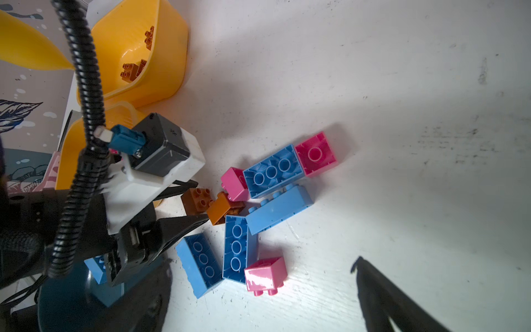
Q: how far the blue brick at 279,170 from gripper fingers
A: 11.4 cm
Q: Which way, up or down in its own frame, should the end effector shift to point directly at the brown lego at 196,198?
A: Down
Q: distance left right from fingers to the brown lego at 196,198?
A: Left by 8.8 cm
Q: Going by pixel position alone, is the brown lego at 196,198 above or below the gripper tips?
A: Above
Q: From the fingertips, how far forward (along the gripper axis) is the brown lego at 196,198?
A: 13.2 cm
